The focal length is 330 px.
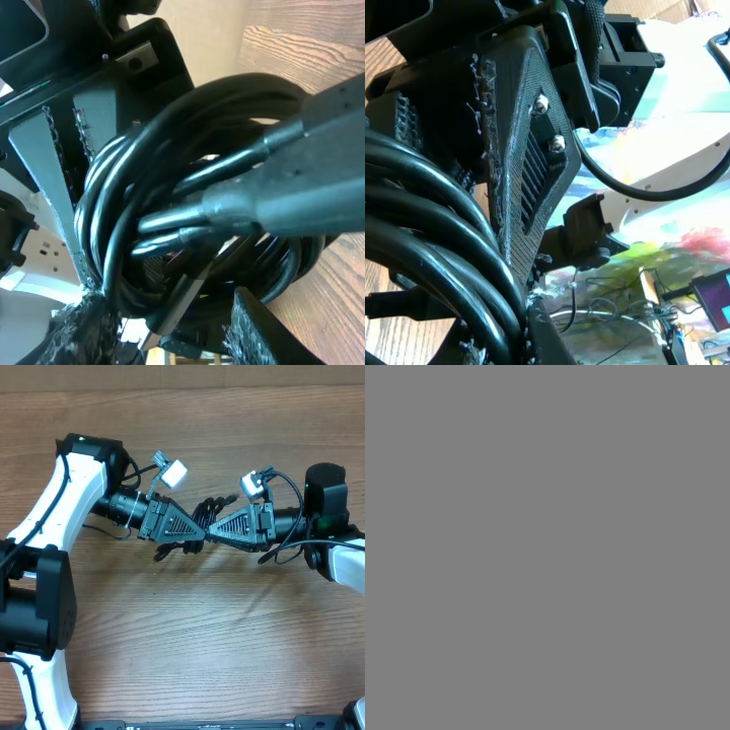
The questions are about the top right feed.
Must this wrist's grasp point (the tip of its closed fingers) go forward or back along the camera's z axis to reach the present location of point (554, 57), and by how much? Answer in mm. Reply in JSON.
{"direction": "forward", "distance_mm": 42}

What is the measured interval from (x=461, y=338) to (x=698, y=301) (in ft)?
6.797

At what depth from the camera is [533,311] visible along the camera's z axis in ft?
0.247

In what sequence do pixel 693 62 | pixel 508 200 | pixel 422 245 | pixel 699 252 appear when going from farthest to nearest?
1. pixel 699 252
2. pixel 693 62
3. pixel 508 200
4. pixel 422 245

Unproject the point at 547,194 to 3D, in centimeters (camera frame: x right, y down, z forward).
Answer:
(-0.1, 0.4, 12.6)

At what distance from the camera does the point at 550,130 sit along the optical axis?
129 mm

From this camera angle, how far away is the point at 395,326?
0.279m

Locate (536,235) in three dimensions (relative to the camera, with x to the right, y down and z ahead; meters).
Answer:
(-0.005, 0.019, 0.120)

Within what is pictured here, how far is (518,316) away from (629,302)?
165.8 cm

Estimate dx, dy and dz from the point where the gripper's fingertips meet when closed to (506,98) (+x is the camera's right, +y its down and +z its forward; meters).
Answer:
(0.000, -0.061, 0.010)

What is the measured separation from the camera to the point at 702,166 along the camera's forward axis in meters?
0.379

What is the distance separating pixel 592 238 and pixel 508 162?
355mm

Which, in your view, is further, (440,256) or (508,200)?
(508,200)

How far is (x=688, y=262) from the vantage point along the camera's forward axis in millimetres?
1852

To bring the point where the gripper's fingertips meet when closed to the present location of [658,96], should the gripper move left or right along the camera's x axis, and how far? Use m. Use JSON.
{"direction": "right", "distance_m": 0.090}

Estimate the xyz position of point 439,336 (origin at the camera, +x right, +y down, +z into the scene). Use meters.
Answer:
(-0.110, 0.156, 0.322)

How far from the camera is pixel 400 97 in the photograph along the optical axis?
0.399ft

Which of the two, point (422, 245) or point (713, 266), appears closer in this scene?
point (422, 245)

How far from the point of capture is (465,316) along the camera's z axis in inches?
2.31

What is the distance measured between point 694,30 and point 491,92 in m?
0.184

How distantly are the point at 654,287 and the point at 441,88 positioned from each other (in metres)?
1.881

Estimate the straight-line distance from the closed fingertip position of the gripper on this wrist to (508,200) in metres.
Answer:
0.029

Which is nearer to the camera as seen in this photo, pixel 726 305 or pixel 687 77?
pixel 687 77

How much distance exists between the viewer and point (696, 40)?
0.231 meters

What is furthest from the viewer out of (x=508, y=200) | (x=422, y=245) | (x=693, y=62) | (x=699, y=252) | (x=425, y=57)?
(x=699, y=252)

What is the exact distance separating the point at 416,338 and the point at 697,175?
1.093 feet

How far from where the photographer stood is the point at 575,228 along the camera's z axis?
0.452 m
